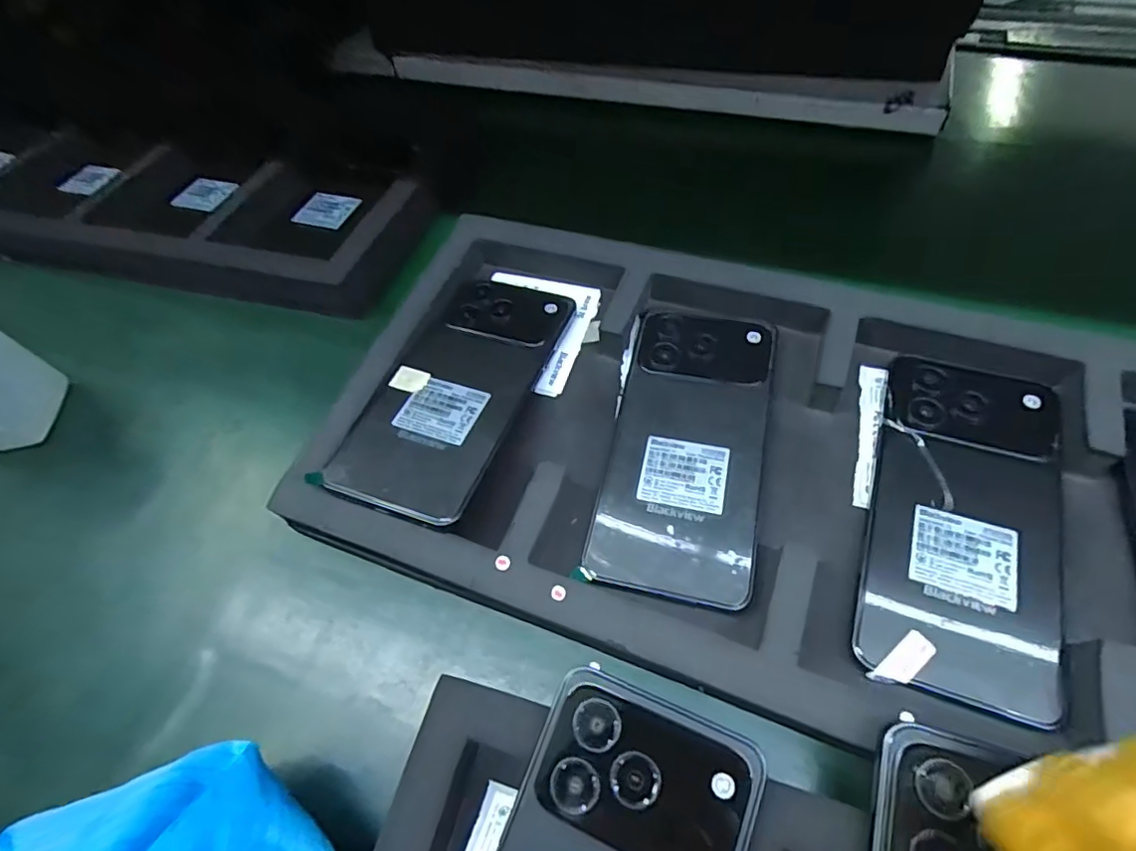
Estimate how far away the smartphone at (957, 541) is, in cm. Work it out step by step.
Opposite edges: (999, 374), (959, 701)
True span across the line of sight ~ 14.6 cm
Span in the image = sqrt((999 - 959)**2 + (701 - 374)**2) = 329 px
Focal length ~ 580 px
Distance from the camera = focal length * true span / span in the image = 580 * 14.6 / 329 = 25.7 cm
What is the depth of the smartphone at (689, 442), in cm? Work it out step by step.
Opposite edges: (720, 316), (664, 597)
True span across the line of sight ~ 14.4 cm
Span in the image = sqrt((720 - 664)**2 + (597 - 316)**2) = 287 px
Distance from the camera = focal length * true span / span in the image = 580 * 14.4 / 287 = 29.1 cm
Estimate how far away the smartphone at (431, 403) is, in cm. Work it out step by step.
Opposite edges: (509, 284), (382, 509)
True span across the line of sight ~ 13.9 cm
Span in the image = sqrt((509 - 382)**2 + (509 - 284)**2) = 258 px
Distance from the camera = focal length * true span / span in the image = 580 * 13.9 / 258 = 31.2 cm
